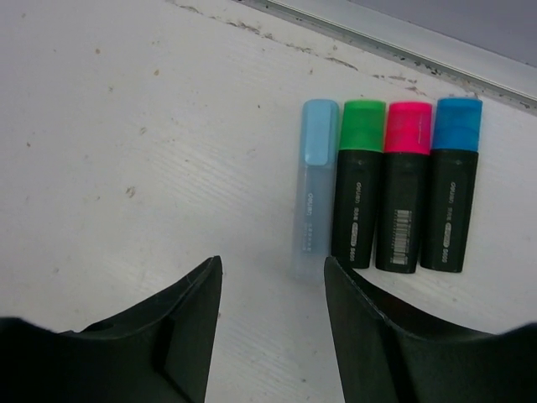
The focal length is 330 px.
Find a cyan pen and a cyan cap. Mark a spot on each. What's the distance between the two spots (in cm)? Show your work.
Cyan pen: at (314, 205), depth: about 20.7 cm
Cyan cap: at (457, 125), depth: about 19.5 cm
Gap across the image: about 9.7 cm
Depth gap = 20.7 - 19.5 = 1.2 cm
Straight-line distance = sqrt(gap across the image^2 + depth gap^2) = sqrt(9.7^2 + 1.2^2) = 9.8 cm
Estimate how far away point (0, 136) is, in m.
0.26
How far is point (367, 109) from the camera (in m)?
0.20
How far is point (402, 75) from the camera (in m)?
0.22
